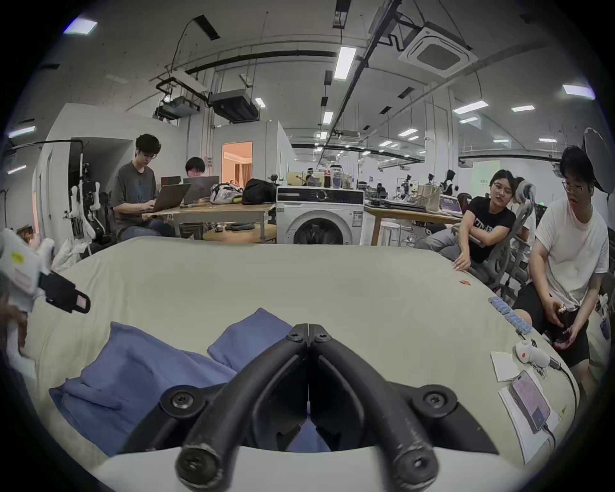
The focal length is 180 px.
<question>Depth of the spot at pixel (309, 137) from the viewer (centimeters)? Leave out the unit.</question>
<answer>728.3</answer>
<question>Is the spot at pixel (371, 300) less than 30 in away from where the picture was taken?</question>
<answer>Yes.</answer>
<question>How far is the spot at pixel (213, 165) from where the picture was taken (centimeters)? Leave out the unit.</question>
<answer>536.1</answer>
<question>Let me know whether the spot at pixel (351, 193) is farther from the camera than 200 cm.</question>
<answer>No.</answer>
